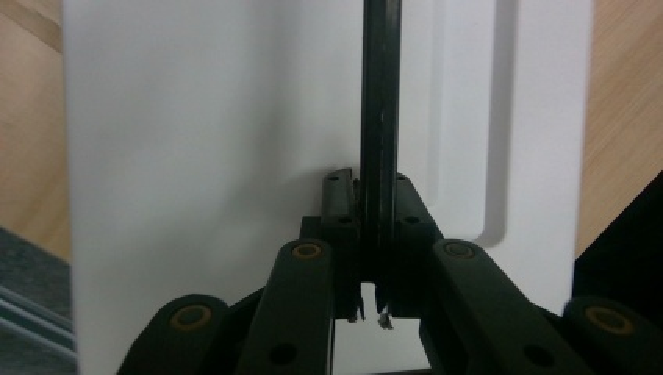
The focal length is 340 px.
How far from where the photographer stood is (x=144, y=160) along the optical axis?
134mm

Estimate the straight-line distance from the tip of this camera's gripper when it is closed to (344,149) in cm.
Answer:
4.9

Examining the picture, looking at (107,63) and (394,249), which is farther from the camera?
(107,63)

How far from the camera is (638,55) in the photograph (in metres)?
0.179

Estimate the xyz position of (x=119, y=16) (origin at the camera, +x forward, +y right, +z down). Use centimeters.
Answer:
(12.5, -7.9, -6.4)

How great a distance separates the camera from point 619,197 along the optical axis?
0.203 metres

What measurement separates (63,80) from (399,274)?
14.6 cm

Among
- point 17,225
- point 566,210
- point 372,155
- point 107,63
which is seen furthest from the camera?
point 566,210

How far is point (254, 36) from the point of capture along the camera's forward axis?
0.428 ft

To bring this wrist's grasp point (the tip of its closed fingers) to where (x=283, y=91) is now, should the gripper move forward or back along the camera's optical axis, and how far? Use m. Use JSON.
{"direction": "forward", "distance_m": 0.028}

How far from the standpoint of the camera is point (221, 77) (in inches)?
5.21

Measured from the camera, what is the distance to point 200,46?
0.125 meters

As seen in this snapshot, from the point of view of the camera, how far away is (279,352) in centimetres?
5.2

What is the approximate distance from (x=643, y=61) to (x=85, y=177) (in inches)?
10.89

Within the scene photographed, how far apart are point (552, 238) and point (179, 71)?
20.8cm

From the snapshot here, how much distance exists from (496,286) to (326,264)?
0.108ft

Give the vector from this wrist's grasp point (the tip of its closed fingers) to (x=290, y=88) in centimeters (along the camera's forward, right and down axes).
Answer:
(2.8, -2.7, -4.9)

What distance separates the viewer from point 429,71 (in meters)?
0.157

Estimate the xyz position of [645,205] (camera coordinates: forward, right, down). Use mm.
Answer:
(261, 243, 14)

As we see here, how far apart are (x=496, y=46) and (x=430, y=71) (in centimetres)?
3.7

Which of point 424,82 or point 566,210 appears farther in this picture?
point 566,210

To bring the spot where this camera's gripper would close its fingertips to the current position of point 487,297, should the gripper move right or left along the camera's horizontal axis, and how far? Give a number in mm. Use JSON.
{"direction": "right", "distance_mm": 18}

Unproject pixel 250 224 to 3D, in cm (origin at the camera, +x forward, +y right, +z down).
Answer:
(15.7, -3.7, 1.7)

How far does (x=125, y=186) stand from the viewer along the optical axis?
136 mm

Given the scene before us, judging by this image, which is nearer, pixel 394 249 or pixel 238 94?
pixel 394 249

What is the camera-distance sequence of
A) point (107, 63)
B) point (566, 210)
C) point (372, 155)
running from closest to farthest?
point (372, 155) → point (107, 63) → point (566, 210)

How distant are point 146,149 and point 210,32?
5.2cm
